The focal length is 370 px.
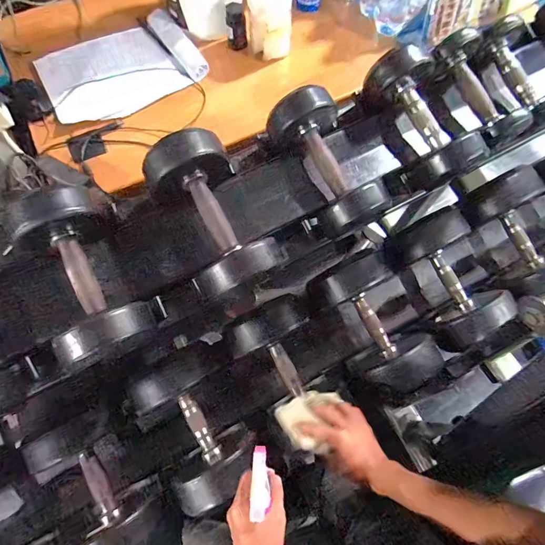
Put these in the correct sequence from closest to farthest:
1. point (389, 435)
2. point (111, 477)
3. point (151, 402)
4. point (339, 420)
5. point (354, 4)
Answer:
point (339, 420)
point (151, 402)
point (111, 477)
point (354, 4)
point (389, 435)

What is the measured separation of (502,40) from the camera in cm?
69.6

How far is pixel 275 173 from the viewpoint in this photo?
2.130ft

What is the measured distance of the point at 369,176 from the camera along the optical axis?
66.4 centimetres

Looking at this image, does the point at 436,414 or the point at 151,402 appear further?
the point at 436,414

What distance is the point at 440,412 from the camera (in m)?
1.33

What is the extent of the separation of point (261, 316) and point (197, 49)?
624 millimetres

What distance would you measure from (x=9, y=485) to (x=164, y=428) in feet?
1.06

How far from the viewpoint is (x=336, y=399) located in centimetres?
67.2

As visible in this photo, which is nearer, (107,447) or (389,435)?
(107,447)

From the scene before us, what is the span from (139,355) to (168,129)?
478 millimetres

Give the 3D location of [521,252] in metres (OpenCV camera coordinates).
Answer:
(0.607, -0.048, 0.895)

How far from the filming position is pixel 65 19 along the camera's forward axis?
0.91 meters

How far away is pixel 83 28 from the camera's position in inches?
35.49

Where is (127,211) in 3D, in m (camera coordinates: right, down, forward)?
(-0.249, -0.104, 0.627)

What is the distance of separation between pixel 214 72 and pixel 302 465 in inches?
34.34

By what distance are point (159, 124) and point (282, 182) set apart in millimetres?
339

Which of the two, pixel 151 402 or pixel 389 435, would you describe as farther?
pixel 389 435

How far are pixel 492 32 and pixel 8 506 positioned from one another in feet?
4.36

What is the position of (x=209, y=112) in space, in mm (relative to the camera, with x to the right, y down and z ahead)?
(-145, -364, 836)

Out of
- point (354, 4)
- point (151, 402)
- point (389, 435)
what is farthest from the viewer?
point (389, 435)

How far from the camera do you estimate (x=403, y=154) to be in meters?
0.70

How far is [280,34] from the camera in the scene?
32.13 inches
